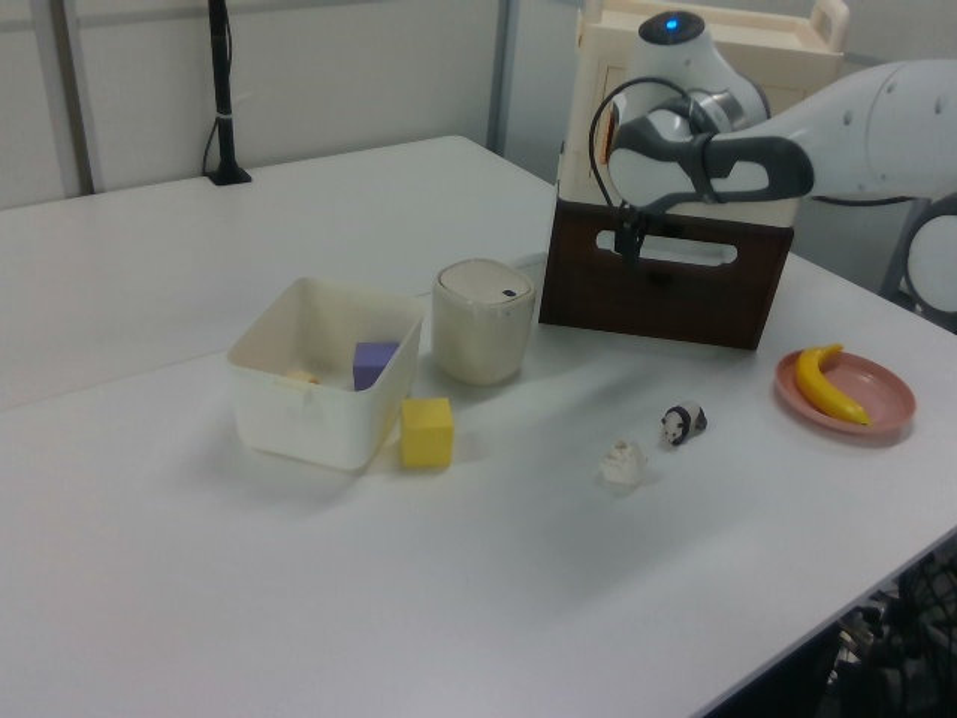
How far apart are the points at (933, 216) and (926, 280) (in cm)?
4.6
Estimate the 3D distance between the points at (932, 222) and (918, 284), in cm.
4.5
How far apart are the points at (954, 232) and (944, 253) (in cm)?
1.5
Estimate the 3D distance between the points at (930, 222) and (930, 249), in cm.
2.2
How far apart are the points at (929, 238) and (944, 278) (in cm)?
3.2
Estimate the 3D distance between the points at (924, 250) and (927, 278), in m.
0.020
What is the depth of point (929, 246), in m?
0.635
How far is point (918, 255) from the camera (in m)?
0.646
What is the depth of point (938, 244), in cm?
62.8
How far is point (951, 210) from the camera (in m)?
0.628
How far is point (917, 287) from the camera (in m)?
0.657
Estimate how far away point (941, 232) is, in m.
0.627
